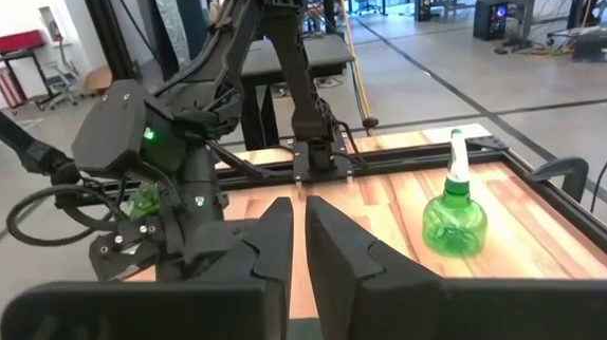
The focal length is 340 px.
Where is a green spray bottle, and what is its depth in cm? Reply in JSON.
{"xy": [454, 214], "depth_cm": 49.1}
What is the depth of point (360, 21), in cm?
602.1
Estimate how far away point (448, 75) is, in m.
3.58
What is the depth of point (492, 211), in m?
0.57
